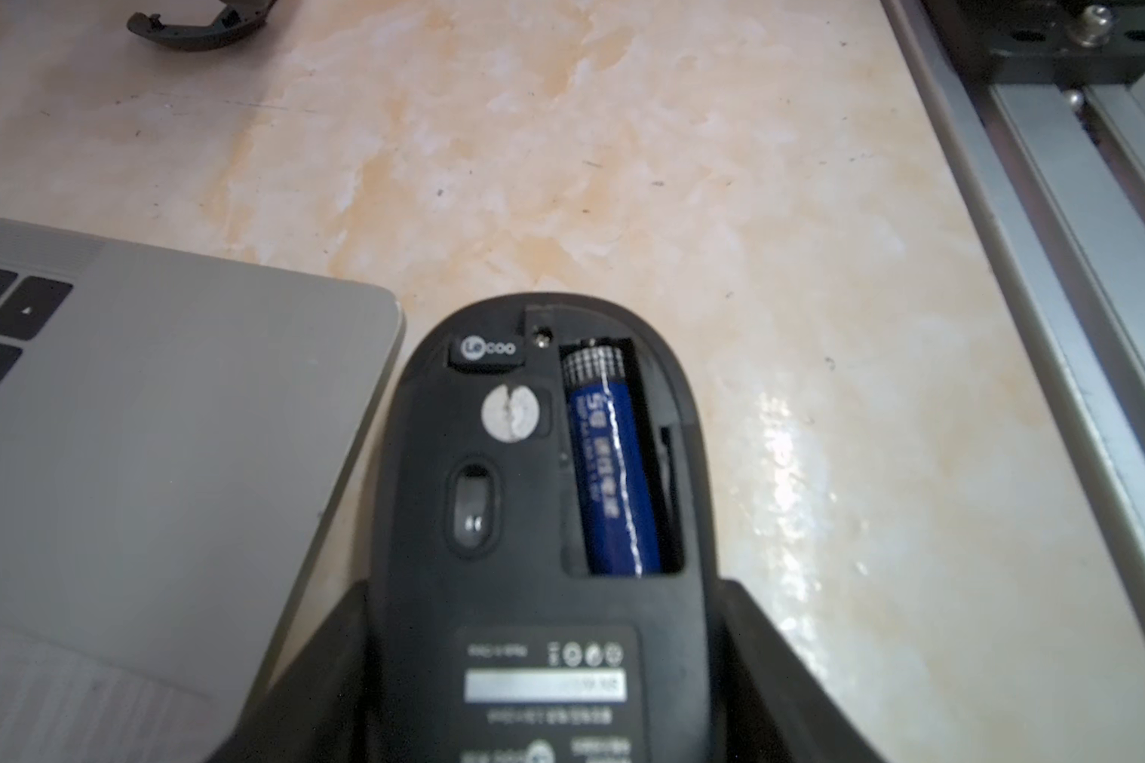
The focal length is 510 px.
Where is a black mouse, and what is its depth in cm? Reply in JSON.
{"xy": [538, 476], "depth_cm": 8.4}
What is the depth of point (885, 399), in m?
0.120
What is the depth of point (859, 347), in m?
0.127
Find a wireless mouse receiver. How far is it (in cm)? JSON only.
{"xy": [489, 351], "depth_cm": 9.5}
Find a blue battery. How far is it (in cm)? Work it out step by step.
Pixel: (610, 476)
Endpoints: (575, 466), (641, 455)
Apparent size = sqrt((641 - 575)^2 + (466 - 455)^2) = 67 px
Real size: about 1.1 cm
Depth = focal length * real size / apparent size = 510 * 1.1 / 67 = 8.4 cm
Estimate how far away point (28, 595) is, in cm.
10.1
